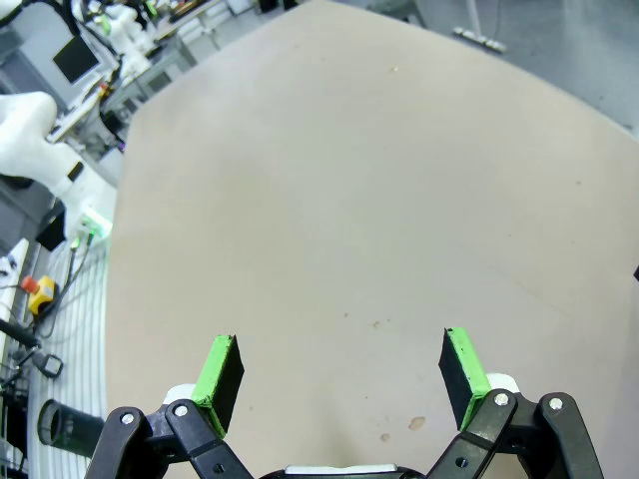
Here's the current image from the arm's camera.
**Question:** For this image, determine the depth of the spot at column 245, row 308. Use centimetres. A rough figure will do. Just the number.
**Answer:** 32

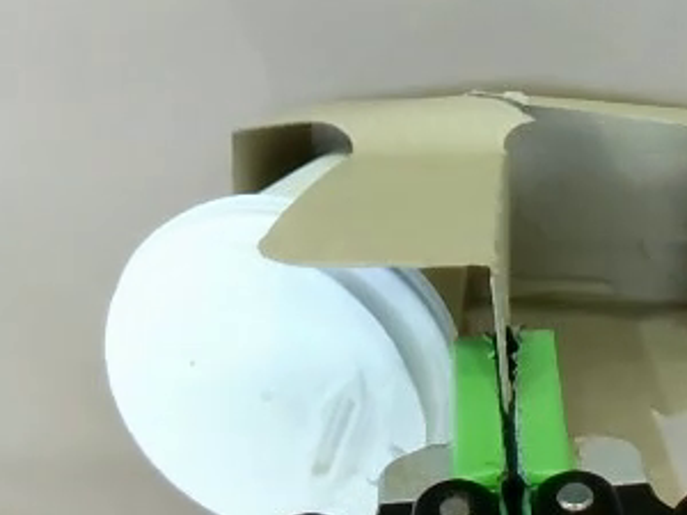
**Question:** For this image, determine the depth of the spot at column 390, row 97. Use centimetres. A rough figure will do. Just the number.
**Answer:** 34

